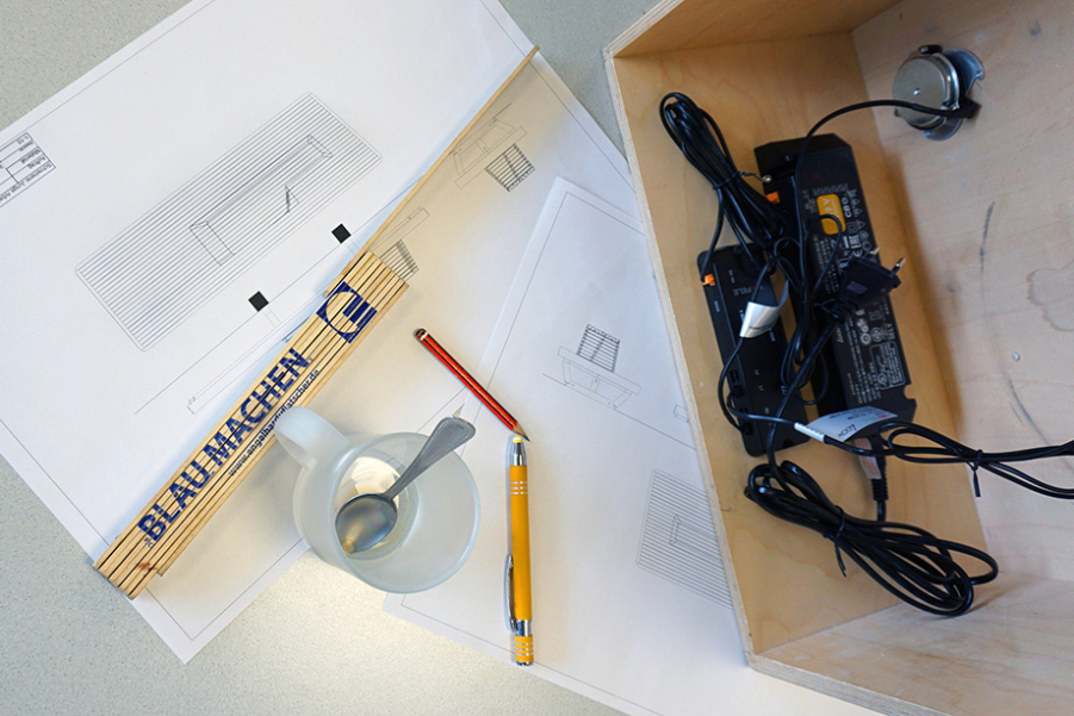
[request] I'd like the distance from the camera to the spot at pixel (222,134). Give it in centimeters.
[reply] 52.1 cm
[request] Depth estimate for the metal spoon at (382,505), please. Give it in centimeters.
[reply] 48.3 cm
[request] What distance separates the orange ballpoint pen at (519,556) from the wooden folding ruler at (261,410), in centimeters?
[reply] 17.4 cm
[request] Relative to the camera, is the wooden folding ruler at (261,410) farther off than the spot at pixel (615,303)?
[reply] no
